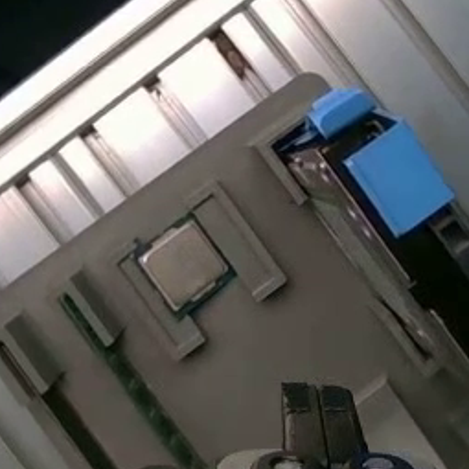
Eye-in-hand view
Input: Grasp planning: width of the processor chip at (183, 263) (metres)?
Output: 0.032 metres
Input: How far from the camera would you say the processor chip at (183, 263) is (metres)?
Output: 0.341 metres
